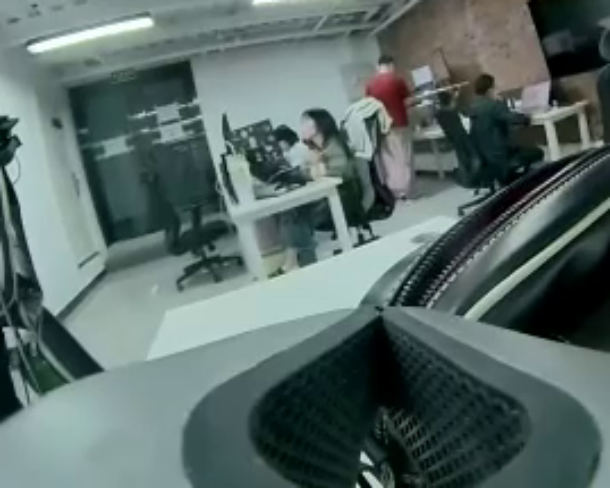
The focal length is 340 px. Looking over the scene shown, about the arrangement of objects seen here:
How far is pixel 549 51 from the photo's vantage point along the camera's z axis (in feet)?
6.148

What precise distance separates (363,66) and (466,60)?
1.596 metres

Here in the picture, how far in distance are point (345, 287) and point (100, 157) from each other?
4474mm

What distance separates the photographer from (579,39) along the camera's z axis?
1.614 metres

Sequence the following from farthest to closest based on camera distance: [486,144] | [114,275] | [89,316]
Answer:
[114,275] → [89,316] → [486,144]

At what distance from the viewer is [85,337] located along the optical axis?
255.0 cm

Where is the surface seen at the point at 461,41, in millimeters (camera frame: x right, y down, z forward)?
(1725, -2205, 3059)

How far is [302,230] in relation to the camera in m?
2.265

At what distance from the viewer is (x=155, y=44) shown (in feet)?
11.726

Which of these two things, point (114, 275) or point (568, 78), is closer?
point (568, 78)

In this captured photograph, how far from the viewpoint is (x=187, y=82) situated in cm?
396.6

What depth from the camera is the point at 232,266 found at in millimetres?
3390

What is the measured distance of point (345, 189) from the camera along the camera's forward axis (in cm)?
211.5

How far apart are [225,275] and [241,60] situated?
268.4 cm

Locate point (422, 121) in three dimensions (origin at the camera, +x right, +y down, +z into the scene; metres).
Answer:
(1.511, -1.545, 3.997)

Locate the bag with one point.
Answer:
[592, 244]

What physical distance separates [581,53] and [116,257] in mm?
5294
